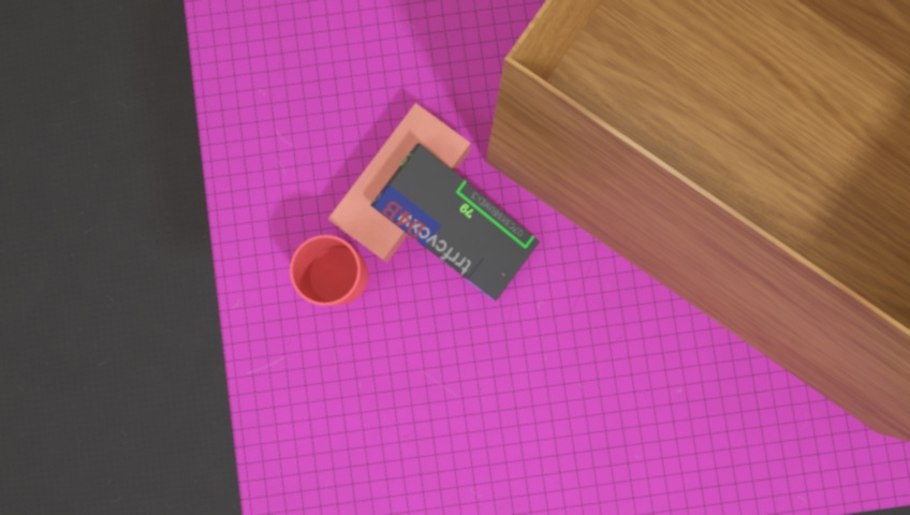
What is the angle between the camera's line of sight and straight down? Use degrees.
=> 5
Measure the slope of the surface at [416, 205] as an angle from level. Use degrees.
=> 21
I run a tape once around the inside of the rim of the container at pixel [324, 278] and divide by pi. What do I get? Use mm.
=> 42
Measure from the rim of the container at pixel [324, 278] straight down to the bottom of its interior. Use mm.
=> 53
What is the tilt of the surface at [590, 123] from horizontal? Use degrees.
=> 89
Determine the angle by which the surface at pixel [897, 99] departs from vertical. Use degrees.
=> 90
